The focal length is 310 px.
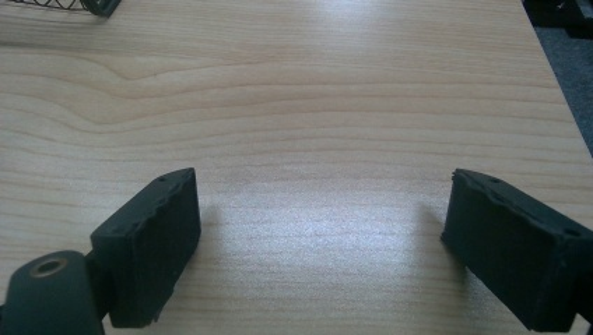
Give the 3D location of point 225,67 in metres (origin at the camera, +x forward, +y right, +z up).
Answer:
(0.141, -0.033, 0.046)

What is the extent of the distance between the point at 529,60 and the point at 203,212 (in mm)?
165

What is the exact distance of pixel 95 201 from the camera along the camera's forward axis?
0.360 ft

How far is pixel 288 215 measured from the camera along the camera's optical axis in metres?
0.108

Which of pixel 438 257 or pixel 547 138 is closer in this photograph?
pixel 438 257

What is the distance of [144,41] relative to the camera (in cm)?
15.0

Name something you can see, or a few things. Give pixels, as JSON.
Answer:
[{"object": "basket", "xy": [77, 7]}]

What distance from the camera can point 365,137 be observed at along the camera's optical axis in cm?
12.4

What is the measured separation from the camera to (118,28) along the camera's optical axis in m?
0.154

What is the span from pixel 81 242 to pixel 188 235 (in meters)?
0.048

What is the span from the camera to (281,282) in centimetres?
9.8

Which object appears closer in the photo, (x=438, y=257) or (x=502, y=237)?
(x=502, y=237)

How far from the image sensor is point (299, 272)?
0.099m

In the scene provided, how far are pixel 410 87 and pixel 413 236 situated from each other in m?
0.069

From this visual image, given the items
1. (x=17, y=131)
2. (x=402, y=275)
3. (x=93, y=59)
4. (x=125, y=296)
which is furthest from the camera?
(x=93, y=59)

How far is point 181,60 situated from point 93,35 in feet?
0.166

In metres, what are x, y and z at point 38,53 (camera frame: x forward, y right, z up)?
(0.145, -0.123, 0.054)

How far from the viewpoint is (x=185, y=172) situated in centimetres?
8.7
